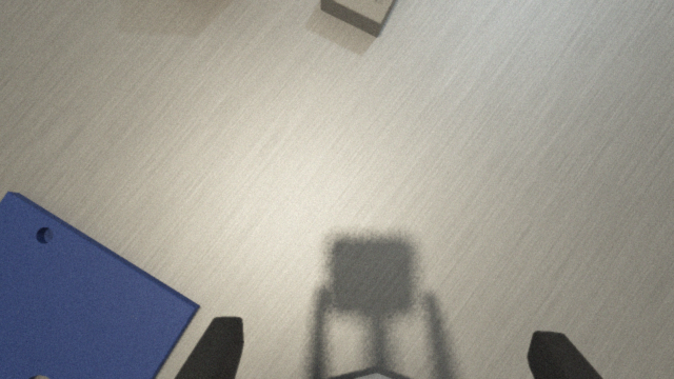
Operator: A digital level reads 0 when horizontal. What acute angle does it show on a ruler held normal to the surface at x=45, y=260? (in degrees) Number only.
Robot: 90
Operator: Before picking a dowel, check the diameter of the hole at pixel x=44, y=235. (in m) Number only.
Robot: 0.01
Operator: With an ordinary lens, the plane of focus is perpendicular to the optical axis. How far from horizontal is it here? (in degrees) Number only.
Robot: 6
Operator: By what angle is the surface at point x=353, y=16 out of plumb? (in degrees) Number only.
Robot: 1
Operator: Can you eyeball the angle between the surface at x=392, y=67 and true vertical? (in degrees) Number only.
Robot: 90
